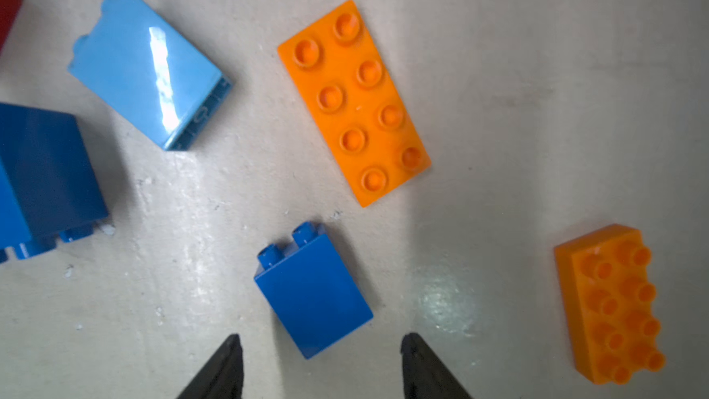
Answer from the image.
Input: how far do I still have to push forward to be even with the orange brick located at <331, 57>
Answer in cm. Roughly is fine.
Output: About 5 centimetres.
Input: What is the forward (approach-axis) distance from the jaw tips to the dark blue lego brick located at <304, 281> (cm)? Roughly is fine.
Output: Approximately 2 centimetres.
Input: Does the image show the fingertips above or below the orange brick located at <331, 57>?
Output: Below.
